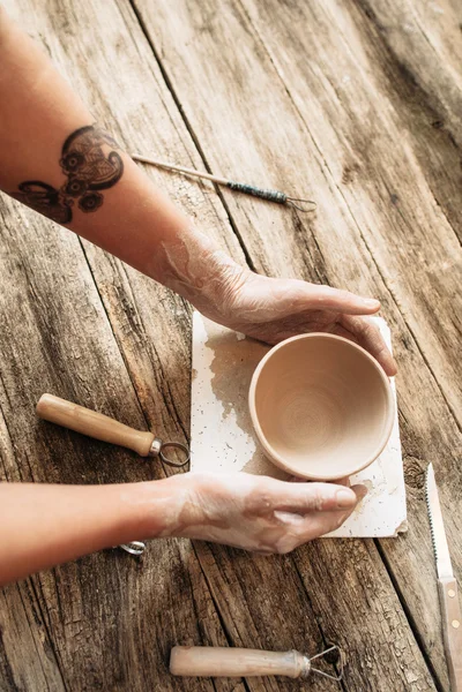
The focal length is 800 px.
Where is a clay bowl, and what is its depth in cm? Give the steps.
Pixel: (321, 406)
Edges: (275, 346), (366, 465)
Size in pixels = √((366 - 275)² + (465 - 346)²) = 150 px
Physical size ≈ 14.4 cm
Distance from the camera = focal length × physical size / size in pixels = 800 × 14.4 / 150 = 76.8 cm
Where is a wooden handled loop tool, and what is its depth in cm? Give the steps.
Pixel: (248, 662)
Edges: (170, 660), (343, 664)
Size in pixels = √((343 - 170)² + (664 - 660)²) = 173 px
Physical size ≈ 16.0 cm
Distance from the camera = focal length × physical size / size in pixels = 800 × 16.0 / 173 = 74.0 cm
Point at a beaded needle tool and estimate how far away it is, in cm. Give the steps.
Pixel: (233, 183)
Edges: (132, 156), (314, 207)
Size in pixels = √((314 - 132)² + (207 - 156)²) = 189 px
Physical size ≈ 21.3 cm
Distance from the camera = focal length × physical size / size in pixels = 800 × 21.3 / 189 = 90.2 cm
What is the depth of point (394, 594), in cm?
78.1
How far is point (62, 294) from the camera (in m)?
0.875
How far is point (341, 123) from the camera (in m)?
0.944
